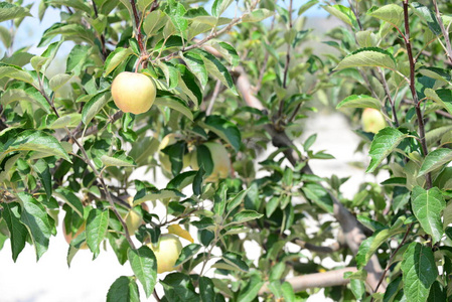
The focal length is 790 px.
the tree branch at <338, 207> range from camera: 1.7 meters
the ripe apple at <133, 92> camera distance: 1.1 meters
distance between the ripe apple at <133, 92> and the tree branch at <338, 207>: 0.7 meters
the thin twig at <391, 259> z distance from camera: 1.3 meters
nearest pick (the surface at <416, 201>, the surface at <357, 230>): the surface at <416, 201>
